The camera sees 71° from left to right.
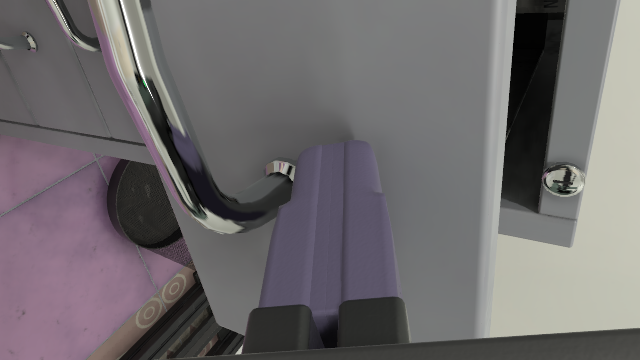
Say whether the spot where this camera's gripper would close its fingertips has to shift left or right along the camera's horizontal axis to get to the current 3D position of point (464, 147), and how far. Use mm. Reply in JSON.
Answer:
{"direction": "right", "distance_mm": 28}

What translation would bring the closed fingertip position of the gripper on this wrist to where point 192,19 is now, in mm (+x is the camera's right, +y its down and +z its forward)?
(-45, -52, 2)

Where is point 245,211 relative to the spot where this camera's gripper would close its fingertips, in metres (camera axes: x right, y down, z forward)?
(-0.028, 0.004, -0.008)

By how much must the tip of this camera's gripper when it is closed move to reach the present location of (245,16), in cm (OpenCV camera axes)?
(-2.8, -4.9, -0.7)

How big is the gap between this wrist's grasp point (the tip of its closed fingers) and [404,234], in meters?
0.023

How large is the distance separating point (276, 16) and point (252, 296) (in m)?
0.127

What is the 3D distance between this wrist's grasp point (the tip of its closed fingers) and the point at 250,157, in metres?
0.040

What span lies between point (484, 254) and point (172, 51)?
0.113m

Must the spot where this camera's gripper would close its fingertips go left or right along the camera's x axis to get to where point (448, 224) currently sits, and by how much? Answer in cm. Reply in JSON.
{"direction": "right", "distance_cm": 2.8}

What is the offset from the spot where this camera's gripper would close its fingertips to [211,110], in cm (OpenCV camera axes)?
(-4.4, -2.7, 1.9)

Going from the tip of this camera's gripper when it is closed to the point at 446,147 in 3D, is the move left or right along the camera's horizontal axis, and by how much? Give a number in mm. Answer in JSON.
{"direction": "right", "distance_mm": 24}

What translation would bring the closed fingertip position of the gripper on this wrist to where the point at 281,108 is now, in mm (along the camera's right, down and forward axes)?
(-19, -26, 4)

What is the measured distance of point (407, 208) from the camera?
0.430ft

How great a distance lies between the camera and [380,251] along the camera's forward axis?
8.7 centimetres

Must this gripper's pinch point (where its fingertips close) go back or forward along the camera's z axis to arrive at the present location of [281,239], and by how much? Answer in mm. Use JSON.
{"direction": "back", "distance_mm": 36}

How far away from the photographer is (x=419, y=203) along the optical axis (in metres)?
0.128

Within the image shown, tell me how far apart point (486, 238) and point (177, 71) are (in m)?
0.109

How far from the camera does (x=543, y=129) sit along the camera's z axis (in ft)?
1.194

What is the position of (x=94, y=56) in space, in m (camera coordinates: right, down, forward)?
(-0.205, -0.112, 0.412)

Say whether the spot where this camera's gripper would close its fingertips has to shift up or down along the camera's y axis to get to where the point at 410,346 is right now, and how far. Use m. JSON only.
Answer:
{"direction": "down", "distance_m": 0.019}
